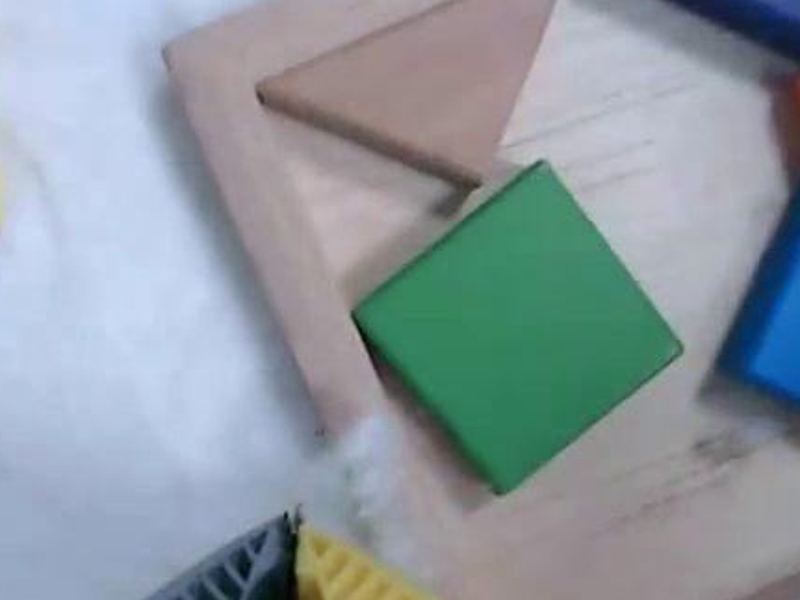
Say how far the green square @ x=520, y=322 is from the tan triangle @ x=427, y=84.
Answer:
Around 37 mm
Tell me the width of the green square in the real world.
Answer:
Around 36 mm
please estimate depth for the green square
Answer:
Around 123 mm
